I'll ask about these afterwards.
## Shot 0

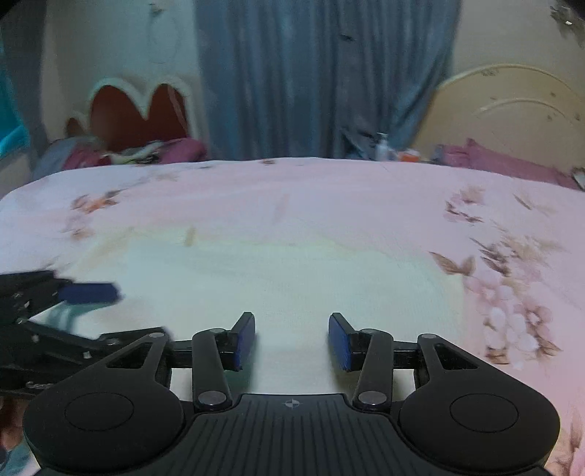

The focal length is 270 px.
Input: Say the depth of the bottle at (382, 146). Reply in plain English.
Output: The bottle at (382, 146) has a depth from the camera of 47 in.
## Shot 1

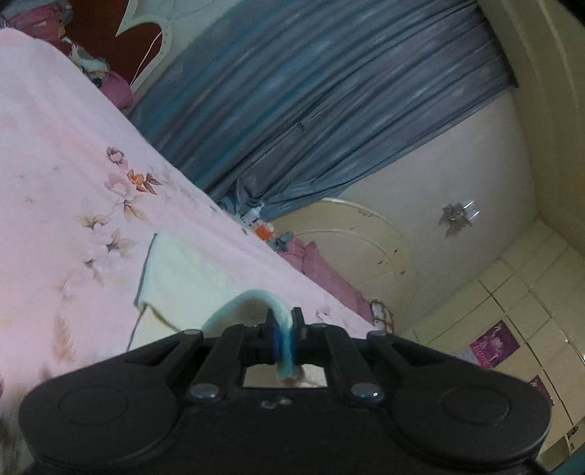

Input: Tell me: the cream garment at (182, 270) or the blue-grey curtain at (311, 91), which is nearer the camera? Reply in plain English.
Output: Of the blue-grey curtain at (311, 91) and the cream garment at (182, 270), the one nearer the lens is the cream garment.
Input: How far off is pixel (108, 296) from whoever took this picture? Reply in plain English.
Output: From the viewpoint of this photo, pixel (108, 296) is 10 in away.
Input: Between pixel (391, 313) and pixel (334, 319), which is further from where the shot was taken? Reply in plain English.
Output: Of the pair pixel (334, 319) and pixel (391, 313), the one farther out is pixel (391, 313).
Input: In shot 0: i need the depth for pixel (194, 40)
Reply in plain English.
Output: Pixel (194, 40) lies at roughly 44 in from the camera.
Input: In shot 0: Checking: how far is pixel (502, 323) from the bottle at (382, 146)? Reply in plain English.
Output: Between pixel (502, 323) and the bottle at (382, 146), the distance is 47 in.
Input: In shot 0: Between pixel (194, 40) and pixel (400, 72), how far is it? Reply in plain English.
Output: The actual distance between pixel (400, 72) and pixel (194, 40) is close to 45 in.
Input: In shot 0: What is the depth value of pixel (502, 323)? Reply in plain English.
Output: Pixel (502, 323) sits 7 in from the camera.
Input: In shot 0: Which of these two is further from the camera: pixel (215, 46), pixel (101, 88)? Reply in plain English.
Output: Between pixel (215, 46) and pixel (101, 88), the more distant from the lens is pixel (101, 88).
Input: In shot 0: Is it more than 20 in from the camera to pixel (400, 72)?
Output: Yes
